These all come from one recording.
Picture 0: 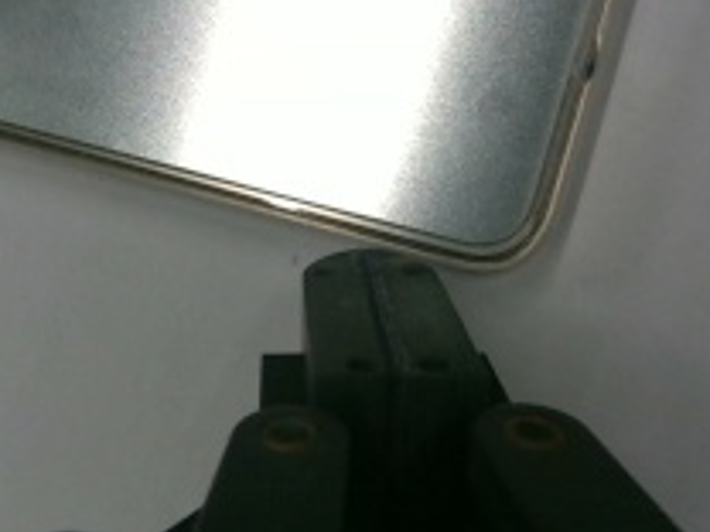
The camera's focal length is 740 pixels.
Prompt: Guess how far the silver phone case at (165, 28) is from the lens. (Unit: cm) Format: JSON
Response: {"result_cm": 12.6}

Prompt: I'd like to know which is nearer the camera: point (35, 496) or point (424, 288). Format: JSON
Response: {"result": "point (424, 288)"}

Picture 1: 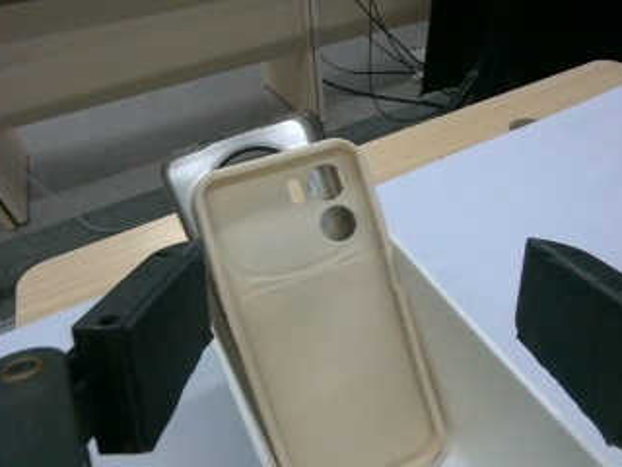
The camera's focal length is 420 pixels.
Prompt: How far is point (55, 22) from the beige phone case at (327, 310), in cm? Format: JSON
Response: {"result_cm": 147.3}

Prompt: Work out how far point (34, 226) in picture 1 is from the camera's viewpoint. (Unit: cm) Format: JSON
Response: {"result_cm": 158.8}

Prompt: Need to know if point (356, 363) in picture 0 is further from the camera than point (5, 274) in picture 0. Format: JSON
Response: {"result": false}

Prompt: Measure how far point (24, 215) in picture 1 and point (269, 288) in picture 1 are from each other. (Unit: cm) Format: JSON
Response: {"result_cm": 179.0}

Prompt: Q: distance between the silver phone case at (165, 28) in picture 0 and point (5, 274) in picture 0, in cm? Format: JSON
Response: {"result_cm": 5.2}

